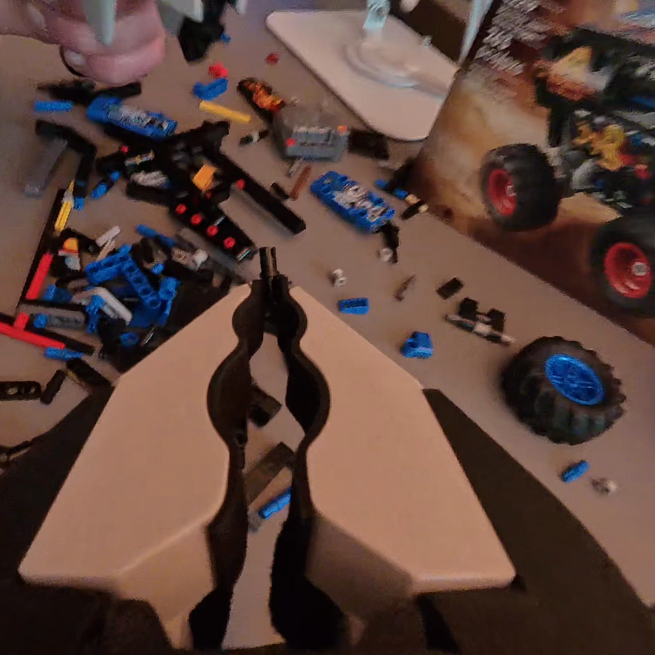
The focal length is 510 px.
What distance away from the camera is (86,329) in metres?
0.230

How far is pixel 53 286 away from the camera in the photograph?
235 mm

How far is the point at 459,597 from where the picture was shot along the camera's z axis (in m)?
0.064

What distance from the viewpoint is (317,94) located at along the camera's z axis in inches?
17.67

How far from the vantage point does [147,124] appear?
0.339 m

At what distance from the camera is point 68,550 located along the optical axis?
0.062 m

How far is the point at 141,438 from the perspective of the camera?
0.080m

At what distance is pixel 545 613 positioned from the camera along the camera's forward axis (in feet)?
0.206

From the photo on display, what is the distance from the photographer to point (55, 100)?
342 millimetres

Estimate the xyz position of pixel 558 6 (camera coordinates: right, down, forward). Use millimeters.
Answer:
(112, -161, 279)
